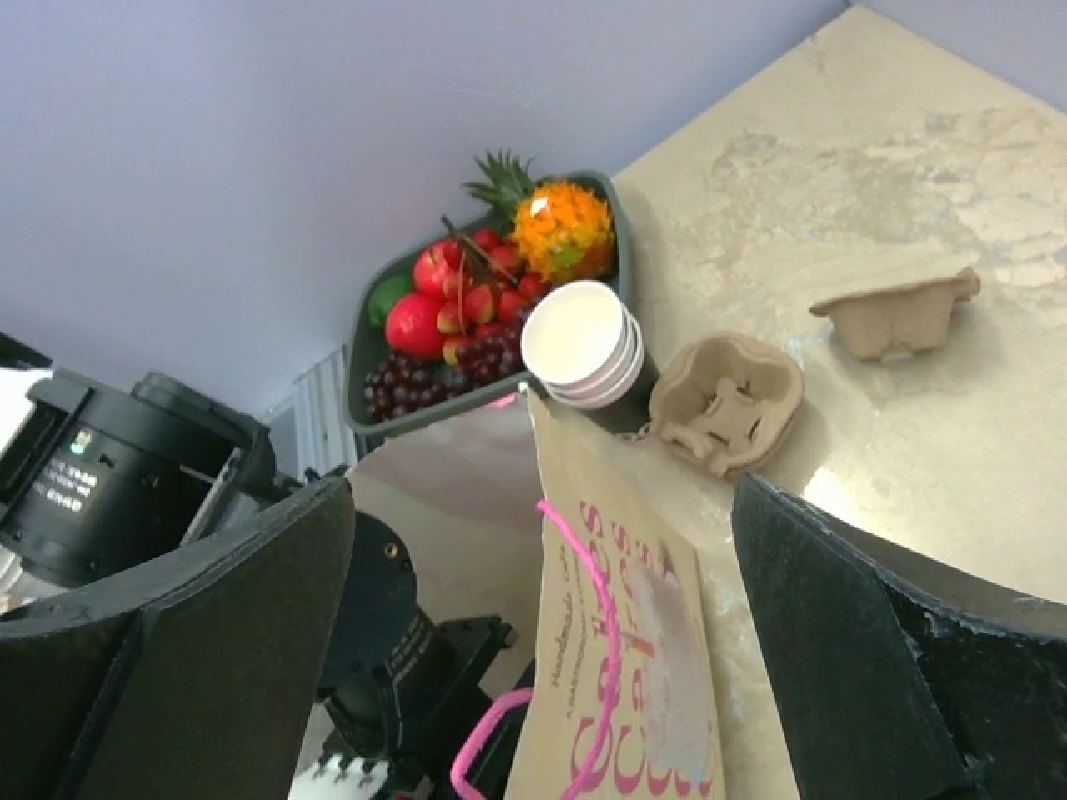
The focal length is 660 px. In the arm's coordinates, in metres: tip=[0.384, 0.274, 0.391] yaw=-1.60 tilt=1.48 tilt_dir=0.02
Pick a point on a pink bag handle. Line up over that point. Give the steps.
Pink bag handle: at (509, 700)
Spot straight below the gripper: (822, 721)
Gap right in the image ≈ -0.095 m
Gap up in the image ≈ -0.016 m, after correcting for the viewing angle (in raw pixels, the point is above the landing spot)
Image right, in the arm's axes = (cos(yaw), sin(yaw)) = (cos(-1.60), sin(-1.60)) = (-0.029, -1.000)
Image up, in the arm's axes = (-sin(yaw), cos(yaw)) = (1.000, -0.029)
Move = gap right * image right + gap up * image up = -0.095 * (-0.029, -1.000) + (-0.016) * (1.000, -0.029) = (-0.013, 0.095) m
New position = tip + move = (0.384, 0.274) + (-0.013, 0.095) = (0.371, 0.369) m
Distance to move = sqrt((-0.013)^2 + 0.095^2) = 0.096 m
Already lined up (within 0.02 m)? 0.096 >= 0.02, so no
